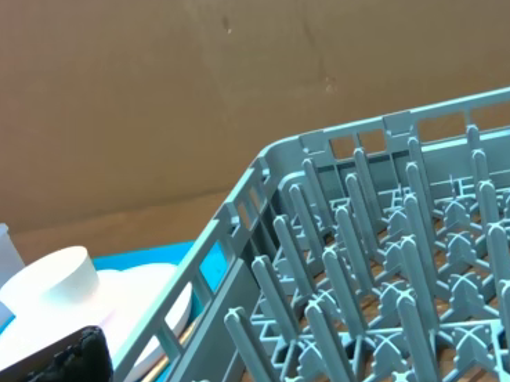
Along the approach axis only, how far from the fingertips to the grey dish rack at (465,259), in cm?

~23.2 cm

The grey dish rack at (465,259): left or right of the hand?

right

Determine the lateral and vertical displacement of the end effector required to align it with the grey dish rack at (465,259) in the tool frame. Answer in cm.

11.3 cm right and 13.0 cm down

